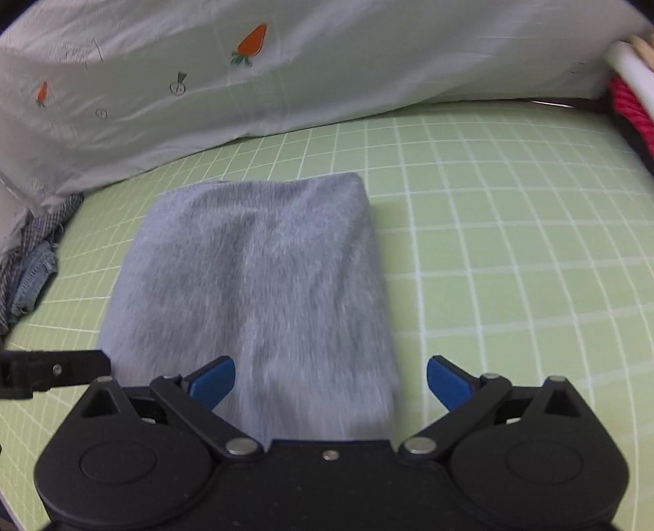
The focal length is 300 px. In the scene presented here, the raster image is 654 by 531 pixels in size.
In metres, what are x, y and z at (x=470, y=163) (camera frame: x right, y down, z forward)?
(0.150, -0.128, 0.288)

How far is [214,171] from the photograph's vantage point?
0.397 metres

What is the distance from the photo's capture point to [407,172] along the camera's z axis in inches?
11.77

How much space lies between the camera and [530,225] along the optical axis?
228 millimetres

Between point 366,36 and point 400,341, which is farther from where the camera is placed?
point 366,36

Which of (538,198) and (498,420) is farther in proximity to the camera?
(538,198)

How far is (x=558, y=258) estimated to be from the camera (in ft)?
0.670

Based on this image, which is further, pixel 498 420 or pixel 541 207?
pixel 541 207

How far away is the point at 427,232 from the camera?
0.249 meters

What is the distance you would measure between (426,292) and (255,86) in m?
0.331

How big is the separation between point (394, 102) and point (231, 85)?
21.5cm

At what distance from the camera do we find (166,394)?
0.070 metres

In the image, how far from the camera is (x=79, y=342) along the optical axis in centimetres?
27.5

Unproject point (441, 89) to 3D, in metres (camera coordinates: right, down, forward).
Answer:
(0.132, -0.234, 0.298)

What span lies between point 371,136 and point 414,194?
12.9cm

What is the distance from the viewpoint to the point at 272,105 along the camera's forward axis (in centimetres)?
35.6

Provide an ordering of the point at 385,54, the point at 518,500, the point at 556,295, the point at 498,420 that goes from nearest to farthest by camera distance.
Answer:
the point at 518,500
the point at 498,420
the point at 556,295
the point at 385,54

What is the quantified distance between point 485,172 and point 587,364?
21.4 centimetres

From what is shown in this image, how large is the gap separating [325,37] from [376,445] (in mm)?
370

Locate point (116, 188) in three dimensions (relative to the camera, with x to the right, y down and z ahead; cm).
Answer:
(-44.7, -19.6, 49.6)

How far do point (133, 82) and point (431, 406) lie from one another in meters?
0.539

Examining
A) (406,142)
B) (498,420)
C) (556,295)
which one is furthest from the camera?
(406,142)

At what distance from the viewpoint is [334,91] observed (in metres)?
0.327
